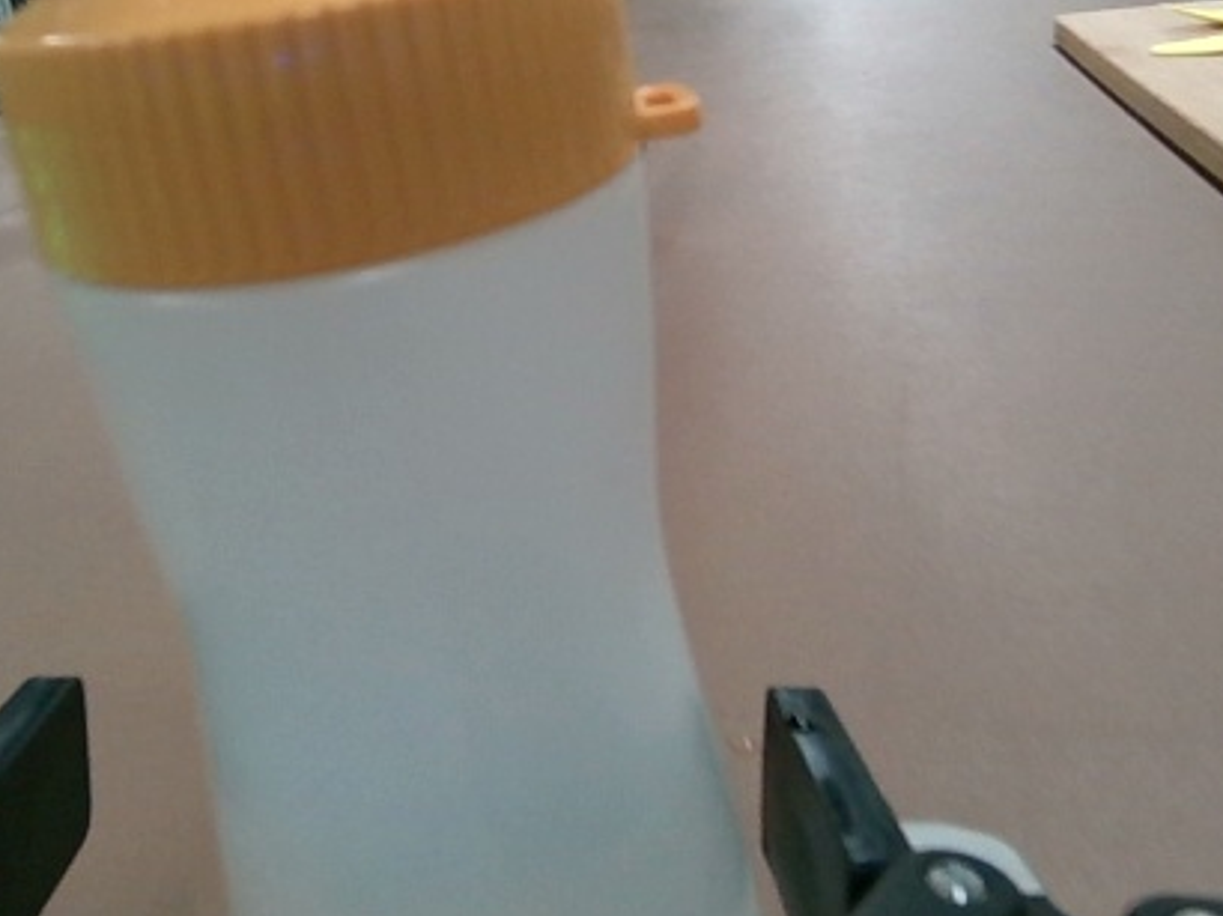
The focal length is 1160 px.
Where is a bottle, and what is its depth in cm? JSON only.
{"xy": [329, 162], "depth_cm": 7.7}
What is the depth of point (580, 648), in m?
0.112
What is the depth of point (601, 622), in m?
0.114
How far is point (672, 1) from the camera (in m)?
1.077
